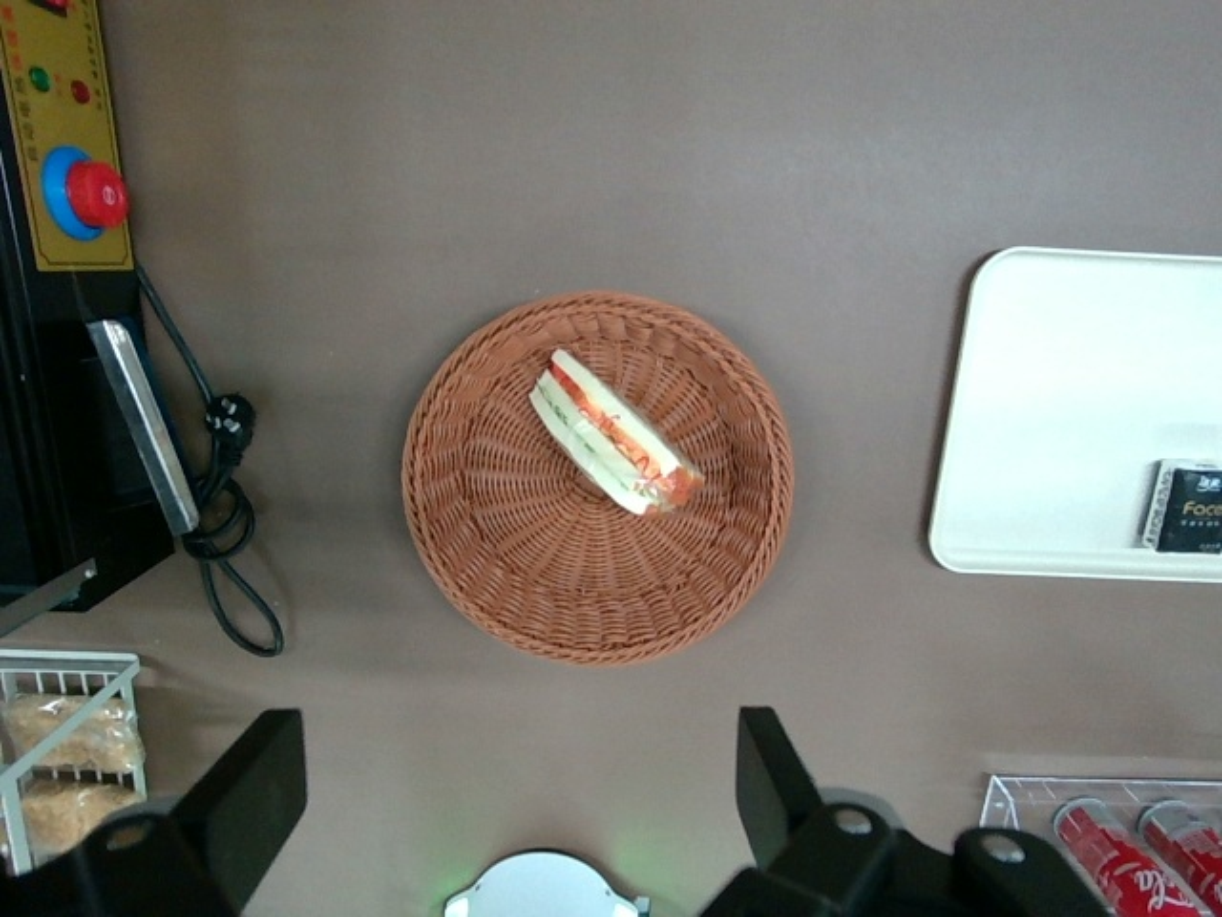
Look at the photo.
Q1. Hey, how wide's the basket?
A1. 11.5 inches

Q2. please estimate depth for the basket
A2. 23.6 inches

